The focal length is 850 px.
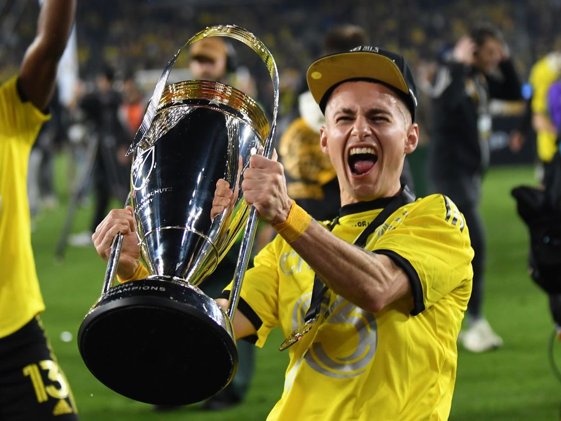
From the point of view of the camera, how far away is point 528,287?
7.63 m

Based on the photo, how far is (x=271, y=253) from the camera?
2301 millimetres

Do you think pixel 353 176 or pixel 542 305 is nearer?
pixel 353 176

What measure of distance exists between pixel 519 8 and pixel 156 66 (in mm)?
12145

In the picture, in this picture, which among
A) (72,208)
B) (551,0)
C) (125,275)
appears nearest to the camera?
(125,275)

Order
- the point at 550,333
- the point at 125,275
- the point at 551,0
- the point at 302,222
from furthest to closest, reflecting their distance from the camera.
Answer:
the point at 551,0 > the point at 550,333 > the point at 125,275 > the point at 302,222

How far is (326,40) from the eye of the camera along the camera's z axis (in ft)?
16.1

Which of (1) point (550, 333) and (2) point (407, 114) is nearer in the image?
(2) point (407, 114)

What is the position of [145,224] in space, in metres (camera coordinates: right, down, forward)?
(-0.29, 0.03, 1.82)

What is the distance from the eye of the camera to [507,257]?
8.95 meters

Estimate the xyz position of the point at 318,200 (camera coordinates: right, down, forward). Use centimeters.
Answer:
(21, -5, 468)

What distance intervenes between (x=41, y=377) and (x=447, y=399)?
1.51 meters

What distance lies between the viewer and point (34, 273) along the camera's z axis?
125 inches

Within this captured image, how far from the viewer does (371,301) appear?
6.01 feet

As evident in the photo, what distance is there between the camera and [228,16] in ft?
99.4

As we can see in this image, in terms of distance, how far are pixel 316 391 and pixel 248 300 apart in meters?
0.31

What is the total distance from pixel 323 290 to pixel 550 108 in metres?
9.14

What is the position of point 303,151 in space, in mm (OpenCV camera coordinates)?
(130, -334, 4838)

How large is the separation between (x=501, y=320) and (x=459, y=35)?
2249 centimetres

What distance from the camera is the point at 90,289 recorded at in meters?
7.98

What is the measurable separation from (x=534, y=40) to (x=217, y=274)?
23065 mm

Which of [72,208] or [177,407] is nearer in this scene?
[177,407]

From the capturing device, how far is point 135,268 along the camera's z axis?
201 cm
